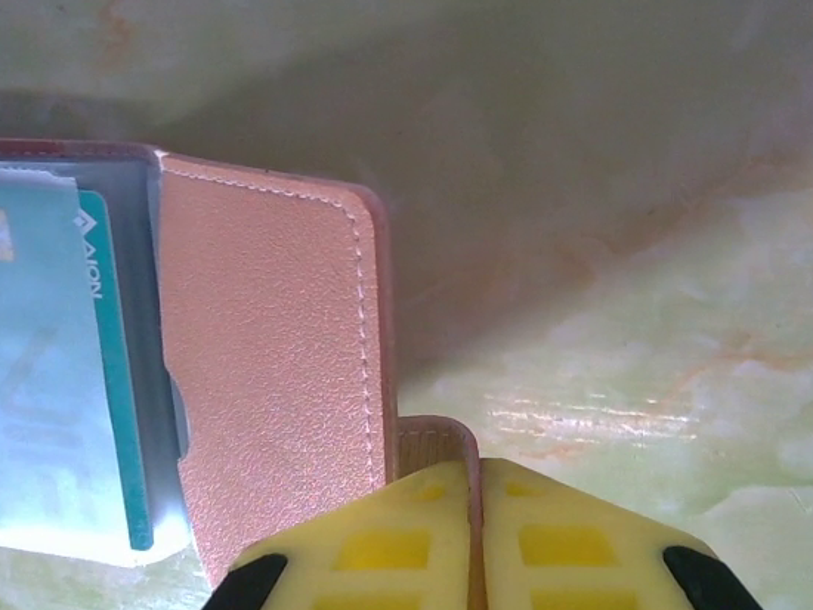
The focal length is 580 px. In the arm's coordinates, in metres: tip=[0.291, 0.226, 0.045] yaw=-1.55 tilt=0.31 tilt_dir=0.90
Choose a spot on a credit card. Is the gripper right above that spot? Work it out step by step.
Credit card: pixel (93, 222)
Spot straight below the gripper: (509, 397)
Error right in the image ~ -0.076 m
Error up in the image ~ 0.042 m
Image right, in the arm's axes = (cos(yaw), sin(yaw)) = (cos(-1.55), sin(-1.55)) = (0.021, -1.000)
Image up, in the arm's axes = (-sin(yaw), cos(yaw)) = (1.000, 0.021)
Move = error right * image right + error up * image up = -0.076 * (0.021, -1.000) + 0.042 * (1.000, 0.021) = (0.040, 0.077) m
Target = tip + move = (0.291, 0.226) + (0.040, 0.077) = (0.331, 0.303) m
Length of the move = sqrt(0.040**2 + 0.077**2) = 0.087 m
Lined up (within 0.02 m)? 0.087 >= 0.02, so no
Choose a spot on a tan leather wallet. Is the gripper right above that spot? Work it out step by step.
Tan leather wallet: pixel (274, 281)
Spot straight below the gripper: (509, 397)
Error right in the image ~ -0.037 m
Error up in the image ~ 0.032 m
Image right, in the arm's axes = (cos(yaw), sin(yaw)) = (cos(-1.55), sin(-1.55)) = (0.021, -1.000)
Image up, in the arm's axes = (-sin(yaw), cos(yaw)) = (1.000, 0.021)
Move = error right * image right + error up * image up = -0.037 * (0.021, -1.000) + 0.032 * (1.000, 0.021) = (0.031, 0.038) m
Target = tip + move = (0.291, 0.226) + (0.031, 0.038) = (0.322, 0.264) m
Length of the move = sqrt(0.031**2 + 0.038**2) = 0.049 m
Lined up (within 0.02 m)? 0.049 >= 0.02, so no
